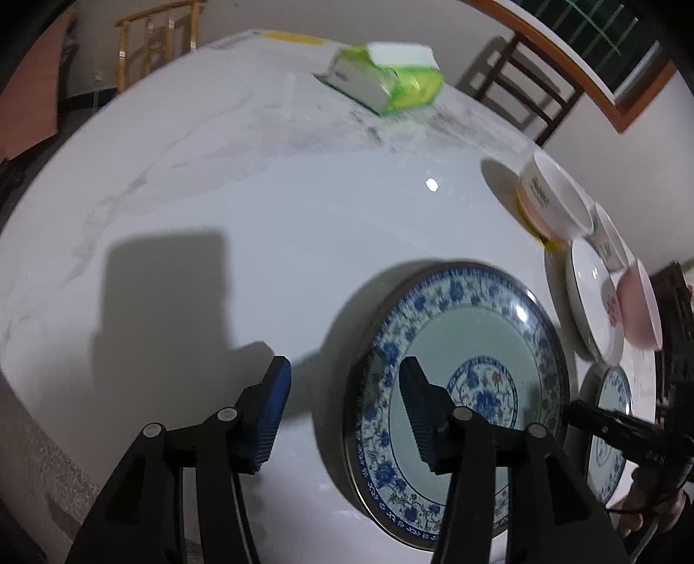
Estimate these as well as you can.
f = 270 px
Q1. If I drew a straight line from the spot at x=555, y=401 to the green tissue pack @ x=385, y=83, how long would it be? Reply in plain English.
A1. About 35.3 centimetres.

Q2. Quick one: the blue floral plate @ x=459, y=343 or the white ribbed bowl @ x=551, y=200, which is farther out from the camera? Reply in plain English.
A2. The more distant is the white ribbed bowl.

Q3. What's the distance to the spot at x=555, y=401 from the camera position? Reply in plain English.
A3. Somewhere near 16.2 centimetres.

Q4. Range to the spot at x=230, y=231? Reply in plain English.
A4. Roughly 16.3 centimetres from the viewpoint.

